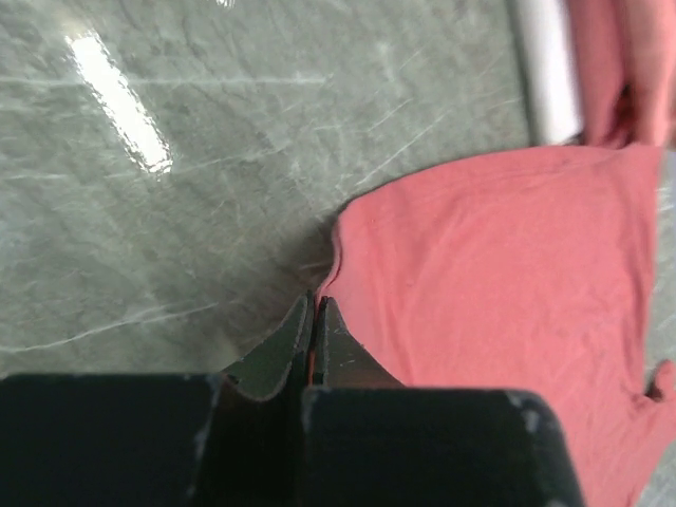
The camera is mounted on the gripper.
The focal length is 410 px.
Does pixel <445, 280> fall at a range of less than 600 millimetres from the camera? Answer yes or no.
yes
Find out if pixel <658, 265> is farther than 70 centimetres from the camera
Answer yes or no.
no
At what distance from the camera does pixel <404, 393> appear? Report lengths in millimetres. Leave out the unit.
33
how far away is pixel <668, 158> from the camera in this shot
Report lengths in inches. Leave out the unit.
18.3
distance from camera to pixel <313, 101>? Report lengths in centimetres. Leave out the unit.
21.8
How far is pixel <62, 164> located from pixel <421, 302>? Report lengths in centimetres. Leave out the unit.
22.0
